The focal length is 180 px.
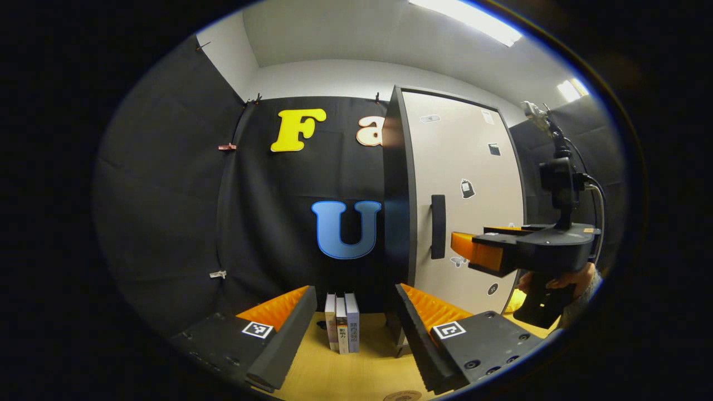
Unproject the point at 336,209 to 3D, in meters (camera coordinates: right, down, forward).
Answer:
(-0.081, 0.032, 0.787)

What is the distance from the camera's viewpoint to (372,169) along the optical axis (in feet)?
2.768

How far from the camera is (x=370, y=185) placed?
2.707 ft

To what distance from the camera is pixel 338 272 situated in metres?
0.743

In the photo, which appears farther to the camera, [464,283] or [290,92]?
[290,92]

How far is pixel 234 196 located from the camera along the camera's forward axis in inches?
28.75

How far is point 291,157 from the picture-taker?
31.81 inches

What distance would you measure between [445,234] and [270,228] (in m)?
0.698

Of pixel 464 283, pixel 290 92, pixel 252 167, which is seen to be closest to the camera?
pixel 464 283

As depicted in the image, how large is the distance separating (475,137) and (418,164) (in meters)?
0.222

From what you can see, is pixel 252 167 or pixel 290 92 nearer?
pixel 252 167

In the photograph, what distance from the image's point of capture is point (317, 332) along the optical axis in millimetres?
521

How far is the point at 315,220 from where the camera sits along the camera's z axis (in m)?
0.770

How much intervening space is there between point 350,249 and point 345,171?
41.1cm

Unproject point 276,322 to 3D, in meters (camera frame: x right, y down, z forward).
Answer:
(-0.050, 0.087, 0.081)

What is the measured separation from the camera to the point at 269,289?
2.310 feet

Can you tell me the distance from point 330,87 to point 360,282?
4.445ft
